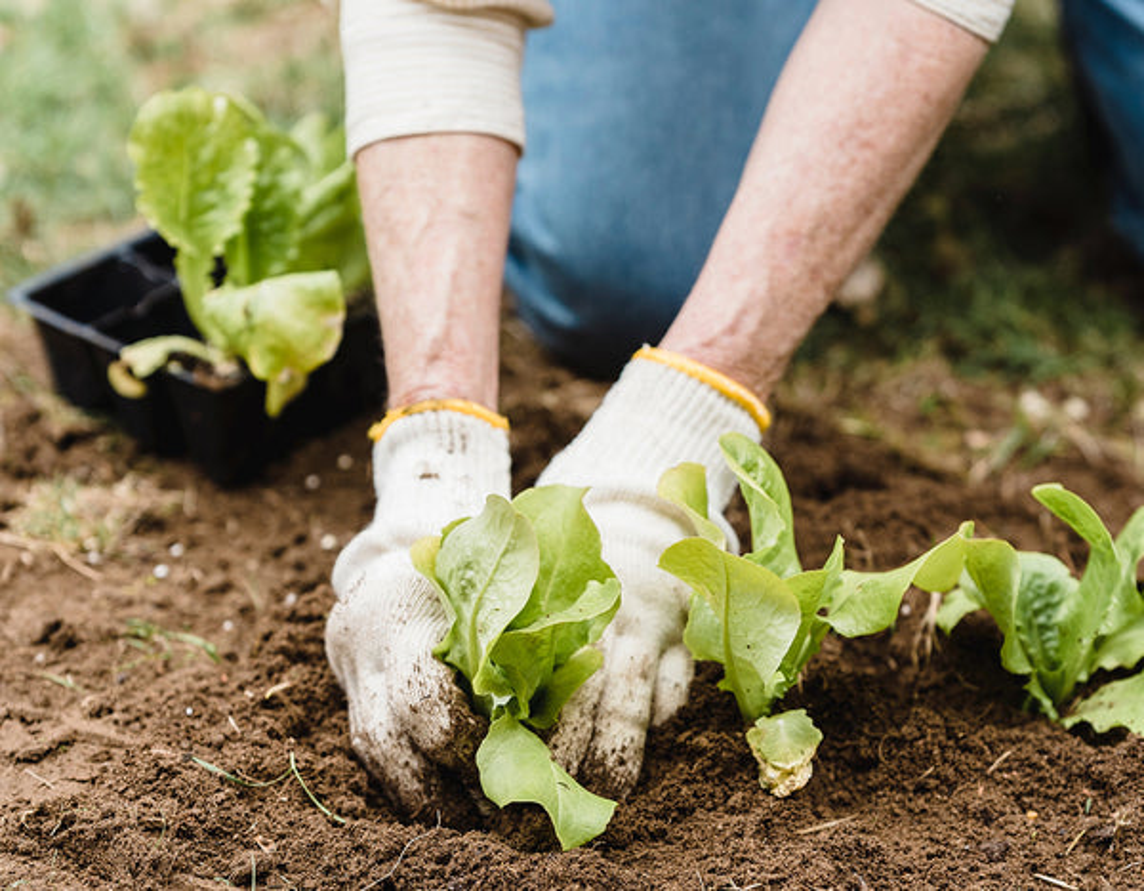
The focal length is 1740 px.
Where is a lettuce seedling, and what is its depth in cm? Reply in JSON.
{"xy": [527, 640], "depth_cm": 72.2}
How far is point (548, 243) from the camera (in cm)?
118.4
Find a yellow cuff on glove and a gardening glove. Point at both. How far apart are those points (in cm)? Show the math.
Yellow cuff on glove: at (439, 407), depth ≈ 82.8 cm
Gardening glove: at (633, 546), depth ≈ 79.1 cm
Gap in the image plane ≈ 11.2 cm
Depth gap = 82.8 - 79.1 = 3.7 cm
Distance = √(gap in the image plane² + depth gap²) = √(11.2² + 3.7²) = 11.8 cm
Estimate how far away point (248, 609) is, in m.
0.90
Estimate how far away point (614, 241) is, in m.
1.16
